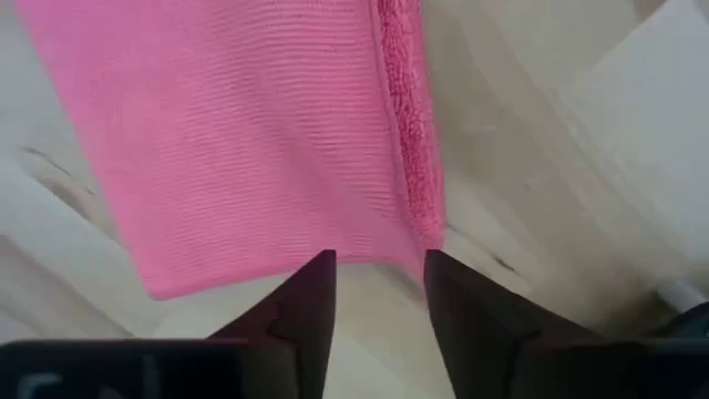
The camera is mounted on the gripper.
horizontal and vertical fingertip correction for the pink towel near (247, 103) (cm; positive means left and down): [+5.3, -4.2]
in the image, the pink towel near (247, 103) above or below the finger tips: above
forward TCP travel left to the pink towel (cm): 5.2
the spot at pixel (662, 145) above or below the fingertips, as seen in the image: above
